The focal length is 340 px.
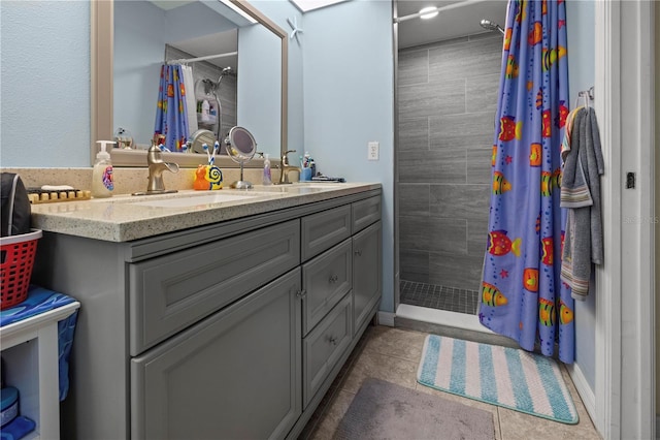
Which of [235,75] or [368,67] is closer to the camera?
[235,75]

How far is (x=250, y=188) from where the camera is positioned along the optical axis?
1.69 m

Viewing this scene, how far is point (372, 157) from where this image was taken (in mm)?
2217

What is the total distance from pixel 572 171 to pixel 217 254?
1402 millimetres

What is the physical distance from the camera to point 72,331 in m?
0.69

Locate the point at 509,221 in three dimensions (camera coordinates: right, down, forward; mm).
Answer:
(997, 9, 1898)

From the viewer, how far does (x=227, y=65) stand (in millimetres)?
1724

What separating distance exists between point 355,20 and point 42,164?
1.94 meters

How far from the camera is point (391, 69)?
214cm

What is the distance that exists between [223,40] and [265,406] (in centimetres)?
163

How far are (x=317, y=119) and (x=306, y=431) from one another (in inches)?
72.9

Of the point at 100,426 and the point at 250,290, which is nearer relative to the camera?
the point at 100,426

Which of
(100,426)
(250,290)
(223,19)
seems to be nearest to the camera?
(100,426)

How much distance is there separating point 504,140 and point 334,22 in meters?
1.34

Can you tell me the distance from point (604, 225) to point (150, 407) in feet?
5.04

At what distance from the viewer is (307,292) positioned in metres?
1.21

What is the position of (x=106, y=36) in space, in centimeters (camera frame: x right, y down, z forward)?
(-74, -61, 114)

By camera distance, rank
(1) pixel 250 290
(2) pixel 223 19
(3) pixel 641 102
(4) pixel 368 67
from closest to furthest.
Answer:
(1) pixel 250 290 → (3) pixel 641 102 → (2) pixel 223 19 → (4) pixel 368 67

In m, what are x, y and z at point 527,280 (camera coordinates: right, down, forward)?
(1.04, 0.32, 1.81)

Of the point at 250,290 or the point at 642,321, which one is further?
the point at 642,321

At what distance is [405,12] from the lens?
247cm

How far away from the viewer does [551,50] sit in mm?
1727

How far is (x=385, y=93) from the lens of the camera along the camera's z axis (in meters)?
2.16
